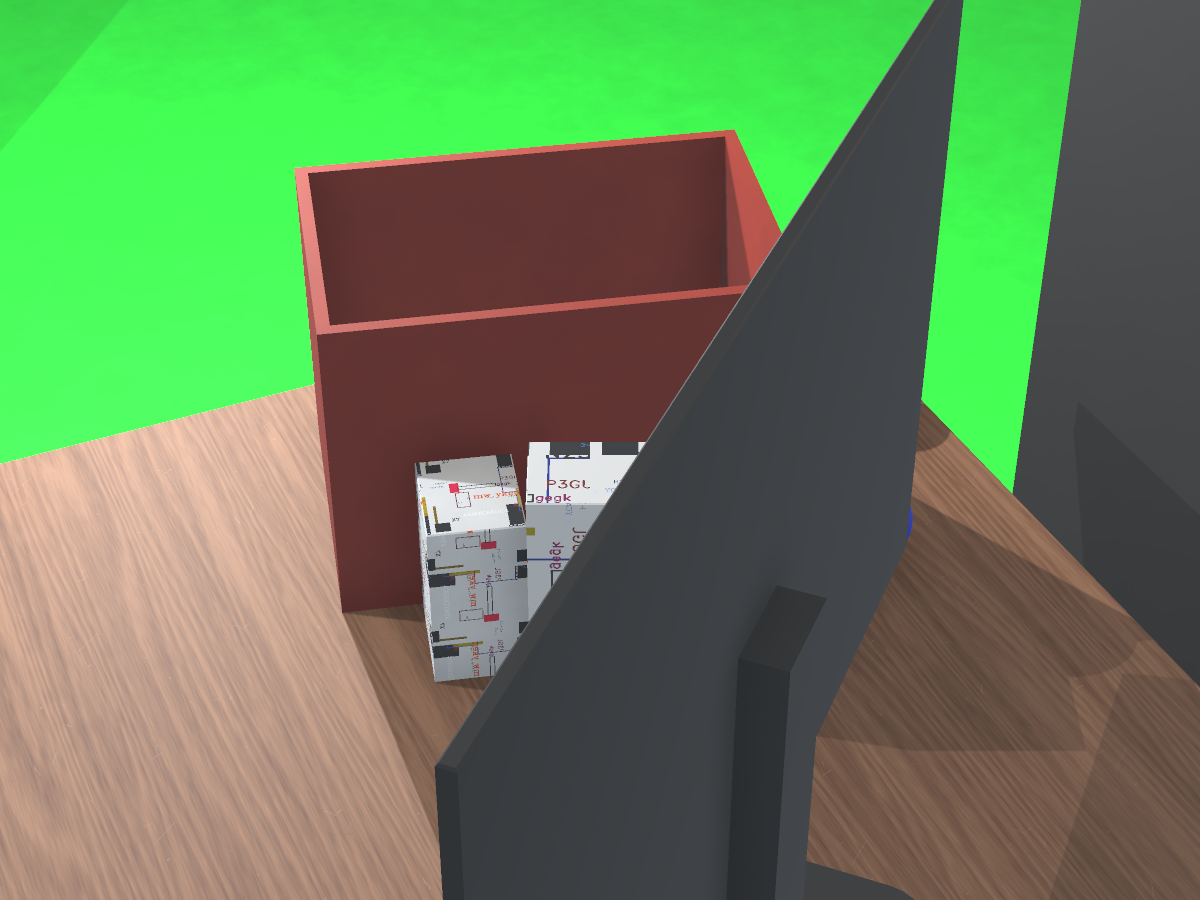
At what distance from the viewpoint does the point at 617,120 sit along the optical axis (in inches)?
129.49

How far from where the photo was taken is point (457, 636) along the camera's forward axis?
4.625ft

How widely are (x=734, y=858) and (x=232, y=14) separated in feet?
8.796

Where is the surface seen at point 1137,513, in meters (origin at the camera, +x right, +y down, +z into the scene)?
(0.457, 0.054, 1.926)

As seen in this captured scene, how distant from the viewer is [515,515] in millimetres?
1373

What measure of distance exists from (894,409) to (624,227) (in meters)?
0.367

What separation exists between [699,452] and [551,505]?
443 mm

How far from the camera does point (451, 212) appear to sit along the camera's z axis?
1539 mm

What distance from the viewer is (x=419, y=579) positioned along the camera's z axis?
1478 mm

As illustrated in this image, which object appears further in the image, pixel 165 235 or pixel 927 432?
pixel 165 235

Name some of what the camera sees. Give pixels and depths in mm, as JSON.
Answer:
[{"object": "box", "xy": [471, 563], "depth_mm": 1376}]

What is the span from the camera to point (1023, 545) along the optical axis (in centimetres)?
153.8

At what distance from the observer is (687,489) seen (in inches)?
35.10

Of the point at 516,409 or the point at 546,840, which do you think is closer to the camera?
the point at 546,840

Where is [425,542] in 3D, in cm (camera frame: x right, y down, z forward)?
(-10.6, 5.6, 137.4)

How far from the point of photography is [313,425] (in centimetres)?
164.7

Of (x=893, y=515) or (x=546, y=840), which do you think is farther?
(x=893, y=515)

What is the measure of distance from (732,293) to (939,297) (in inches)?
62.01
